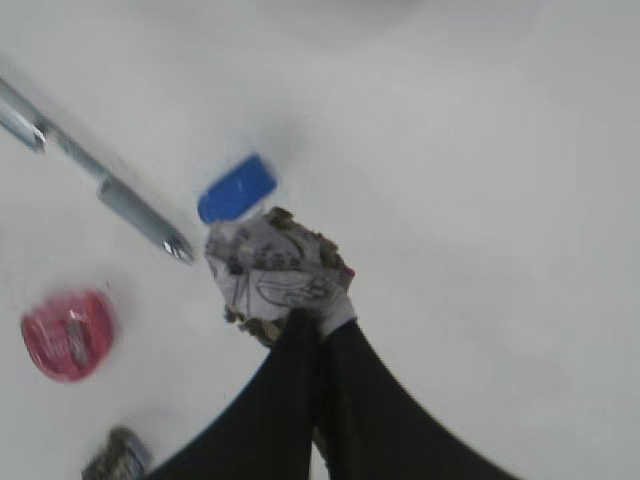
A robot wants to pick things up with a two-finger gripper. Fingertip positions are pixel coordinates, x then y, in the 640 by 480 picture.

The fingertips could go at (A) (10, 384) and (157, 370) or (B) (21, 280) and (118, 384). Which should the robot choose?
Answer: B

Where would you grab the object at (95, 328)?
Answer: [[21, 289], [121, 371]]

